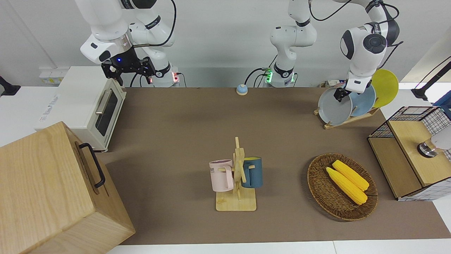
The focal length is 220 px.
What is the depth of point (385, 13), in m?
0.770
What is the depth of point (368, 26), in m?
0.766
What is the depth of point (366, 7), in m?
0.821
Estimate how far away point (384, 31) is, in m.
0.752
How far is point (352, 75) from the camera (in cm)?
82.5
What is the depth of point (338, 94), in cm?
93.7
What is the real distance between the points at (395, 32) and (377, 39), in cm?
11.1
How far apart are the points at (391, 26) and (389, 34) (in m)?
0.024
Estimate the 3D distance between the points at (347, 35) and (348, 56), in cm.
7.5
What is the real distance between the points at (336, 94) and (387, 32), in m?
0.281
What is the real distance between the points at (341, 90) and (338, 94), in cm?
2.4
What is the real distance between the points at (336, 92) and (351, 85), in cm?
12.8
